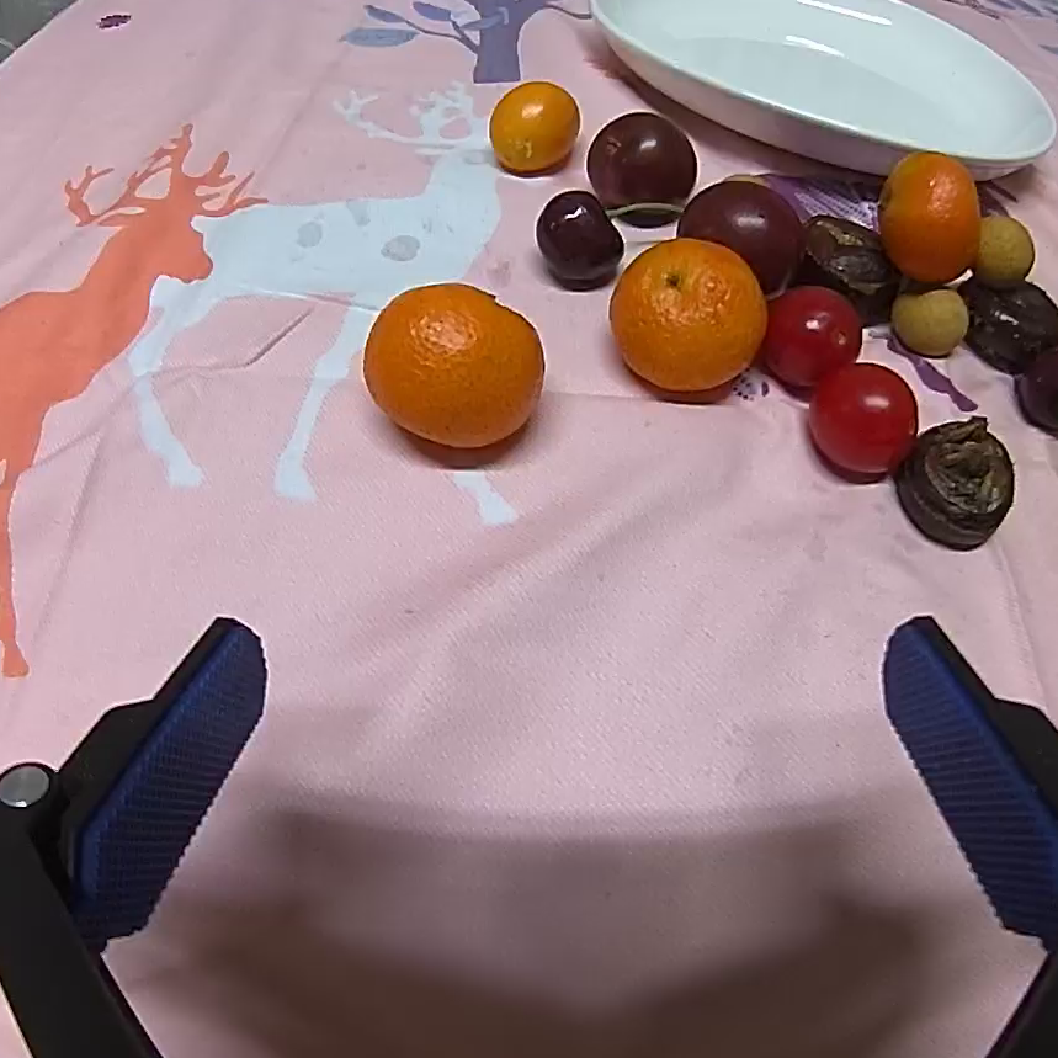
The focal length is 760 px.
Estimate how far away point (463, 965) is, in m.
0.116
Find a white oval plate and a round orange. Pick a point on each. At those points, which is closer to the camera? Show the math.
White oval plate: at (812, 64), depth ≈ 38.5 cm
Round orange: at (448, 365), depth ≈ 17.5 cm
Compare the depths: 17.5 < 38.5
Closer: round orange
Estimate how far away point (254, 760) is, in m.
0.138
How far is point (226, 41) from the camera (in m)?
0.363
